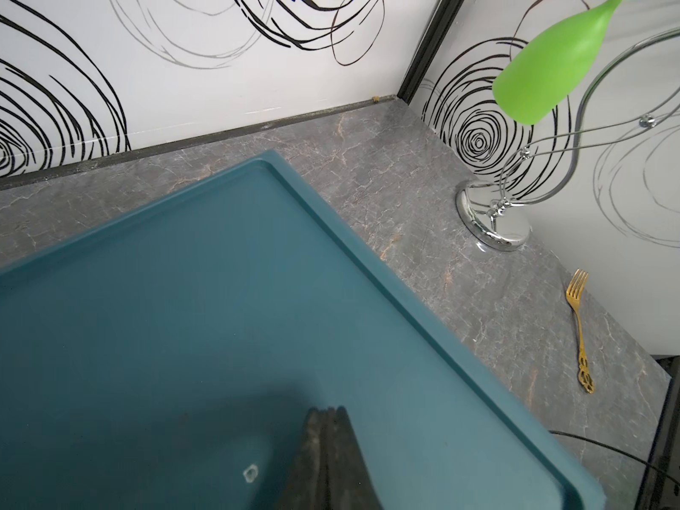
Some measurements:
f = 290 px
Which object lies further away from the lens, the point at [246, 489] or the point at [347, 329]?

The point at [347, 329] is farther.

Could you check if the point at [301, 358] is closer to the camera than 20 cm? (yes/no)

Yes.

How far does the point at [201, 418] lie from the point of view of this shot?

That's 9.2 cm.

